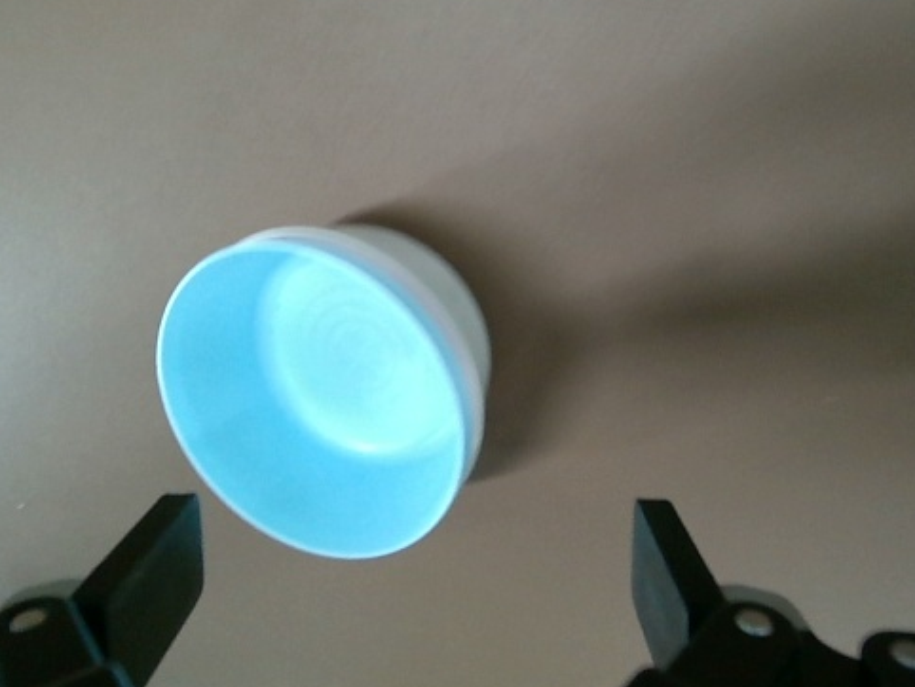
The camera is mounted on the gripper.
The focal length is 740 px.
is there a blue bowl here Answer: yes
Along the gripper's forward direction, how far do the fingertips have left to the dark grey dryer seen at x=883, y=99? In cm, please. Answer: I can't tell, because I don't see any dark grey dryer.
